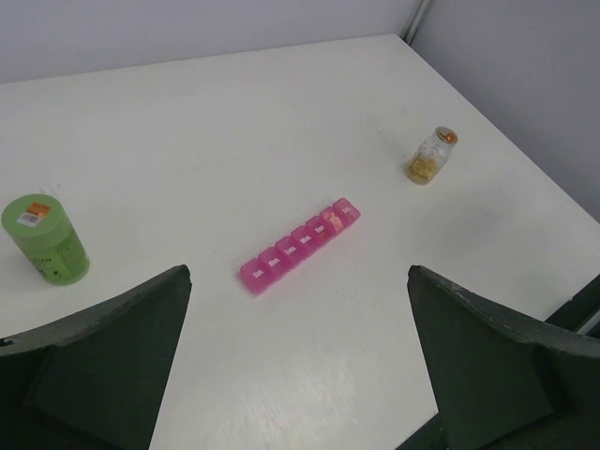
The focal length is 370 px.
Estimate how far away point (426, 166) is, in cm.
60.2
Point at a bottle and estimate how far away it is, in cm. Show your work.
Position in the image: (432, 155)
Endpoints: (414, 182), (449, 129)
Size in the image = sqrt((449 - 414)^2 + (182 - 129)^2) = 64 px
Real size ≈ 10.1 cm
Depth = focal length * real size / size in the image = 370 * 10.1 / 64 = 58.4 cm
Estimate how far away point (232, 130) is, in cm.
59.5
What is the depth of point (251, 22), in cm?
71.2
